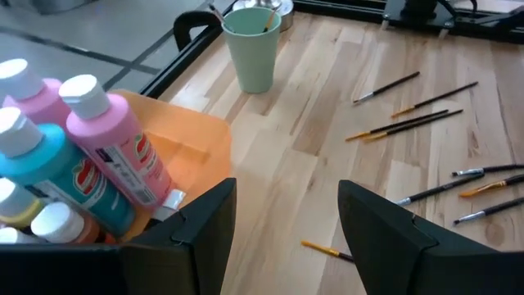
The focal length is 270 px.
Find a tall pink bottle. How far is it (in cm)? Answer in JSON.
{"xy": [104, 130], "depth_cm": 20.3}
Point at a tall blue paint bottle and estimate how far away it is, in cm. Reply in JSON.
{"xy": [44, 163], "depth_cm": 18.9}
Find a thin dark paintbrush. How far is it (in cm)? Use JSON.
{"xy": [406, 127], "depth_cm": 36.6}
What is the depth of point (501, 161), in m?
0.327
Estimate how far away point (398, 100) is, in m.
0.404
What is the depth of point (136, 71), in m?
1.919
